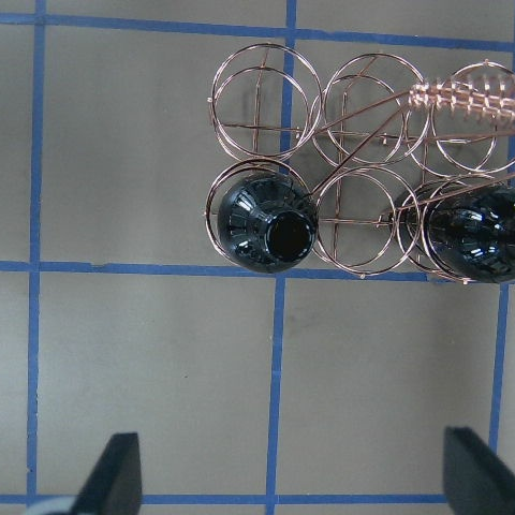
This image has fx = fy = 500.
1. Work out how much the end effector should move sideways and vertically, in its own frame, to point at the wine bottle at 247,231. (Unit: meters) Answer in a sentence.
The sideways and vertical offset from the gripper's axis to the wine bottle at 247,231 is 0.015 m left and 0.060 m up.
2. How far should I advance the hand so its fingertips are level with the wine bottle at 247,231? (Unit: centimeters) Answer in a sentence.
The forward offset of the wine bottle at 247,231 from the gripper's fingertips along the gripper's axis is 16.6 cm.
